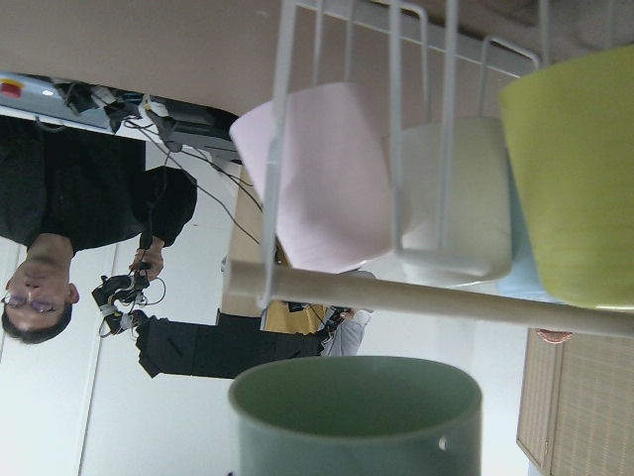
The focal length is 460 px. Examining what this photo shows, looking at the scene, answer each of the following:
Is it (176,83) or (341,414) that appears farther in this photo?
(176,83)

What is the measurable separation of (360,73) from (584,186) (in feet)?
0.830

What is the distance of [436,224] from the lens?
23.1cm

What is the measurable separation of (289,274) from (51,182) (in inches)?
50.32

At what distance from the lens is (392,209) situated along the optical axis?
0.219m

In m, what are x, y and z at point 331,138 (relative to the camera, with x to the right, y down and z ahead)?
(0.006, -0.046, 0.209)

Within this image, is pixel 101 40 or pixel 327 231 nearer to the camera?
pixel 327 231

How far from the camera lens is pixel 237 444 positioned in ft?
0.445

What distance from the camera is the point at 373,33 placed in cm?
30.7

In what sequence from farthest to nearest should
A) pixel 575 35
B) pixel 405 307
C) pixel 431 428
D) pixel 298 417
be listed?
1. pixel 575 35
2. pixel 405 307
3. pixel 298 417
4. pixel 431 428

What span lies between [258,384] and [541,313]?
140 millimetres

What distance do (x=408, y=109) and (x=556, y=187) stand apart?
291 mm

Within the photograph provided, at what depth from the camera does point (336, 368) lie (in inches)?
6.66

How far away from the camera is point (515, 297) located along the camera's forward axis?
241 mm

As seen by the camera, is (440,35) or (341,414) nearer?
(341,414)

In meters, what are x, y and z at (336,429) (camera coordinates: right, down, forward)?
(0.007, 0.069, 0.169)

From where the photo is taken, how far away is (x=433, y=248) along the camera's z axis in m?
0.234

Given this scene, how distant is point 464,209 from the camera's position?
228 millimetres

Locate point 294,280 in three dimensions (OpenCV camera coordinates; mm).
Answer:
(-9, 15, 178)

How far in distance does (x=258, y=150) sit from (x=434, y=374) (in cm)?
12.7

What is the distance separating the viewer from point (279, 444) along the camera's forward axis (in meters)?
0.122

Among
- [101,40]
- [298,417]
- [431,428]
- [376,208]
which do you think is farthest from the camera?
[101,40]

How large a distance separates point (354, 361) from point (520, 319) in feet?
0.305
